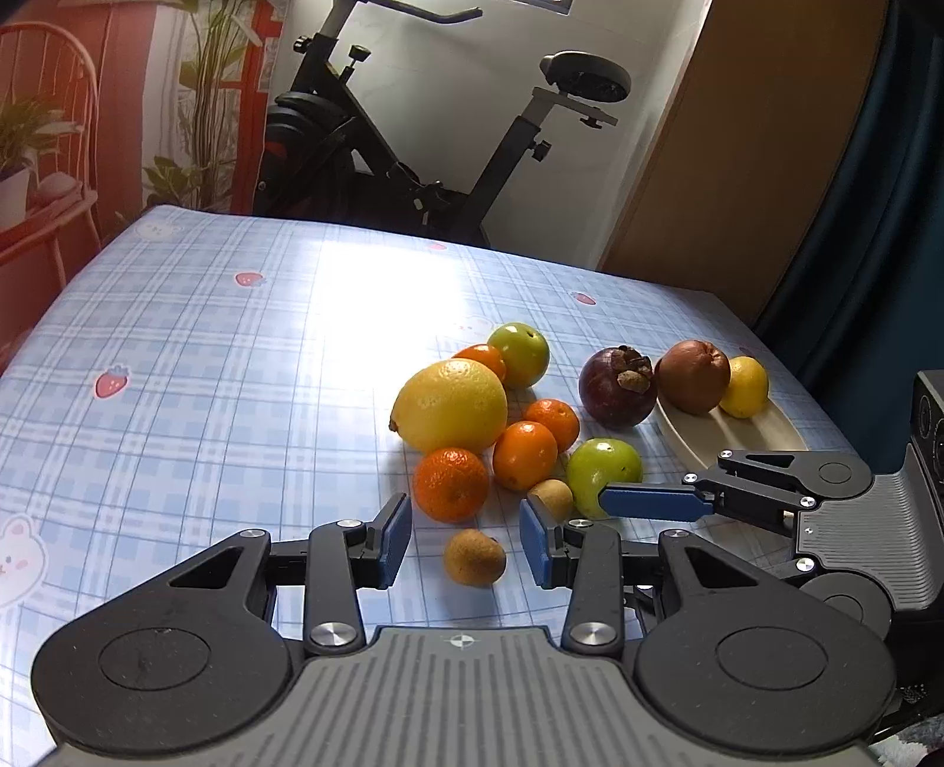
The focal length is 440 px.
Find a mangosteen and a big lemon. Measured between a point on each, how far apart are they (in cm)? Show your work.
Mangosteen: at (618, 387), depth ≈ 28.6 cm
Big lemon: at (452, 406), depth ≈ 22.4 cm
Difference across the image ≈ 11.1 cm
Depth difference = 28.6 - 22.4 = 6.2 cm
Total distance = √(difference across the image² + depth difference²) = √(11.1² + 6.2²) = 12.7 cm
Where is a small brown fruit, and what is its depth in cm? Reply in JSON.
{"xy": [475, 556], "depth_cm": 18.6}
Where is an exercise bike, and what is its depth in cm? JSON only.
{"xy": [362, 125], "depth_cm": 92.5}
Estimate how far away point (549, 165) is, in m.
1.167
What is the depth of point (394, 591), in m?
0.187
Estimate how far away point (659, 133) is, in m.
0.557
